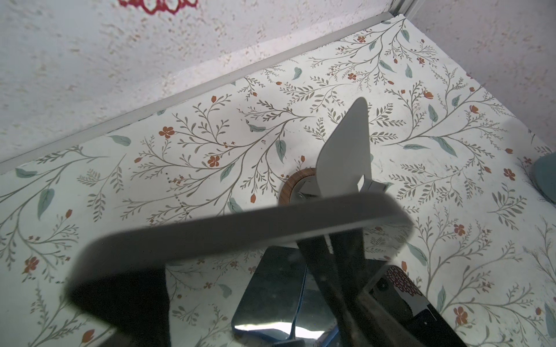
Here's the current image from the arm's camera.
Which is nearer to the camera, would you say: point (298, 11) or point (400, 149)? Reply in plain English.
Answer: Point (400, 149).
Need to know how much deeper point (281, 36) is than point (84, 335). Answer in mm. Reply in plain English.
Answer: About 160 mm further away.
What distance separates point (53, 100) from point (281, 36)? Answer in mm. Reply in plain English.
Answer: Looks like 338 mm.
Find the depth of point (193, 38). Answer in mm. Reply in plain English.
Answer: About 268 mm from the camera.
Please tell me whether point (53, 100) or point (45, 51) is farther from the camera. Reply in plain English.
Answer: Point (53, 100), by depth.
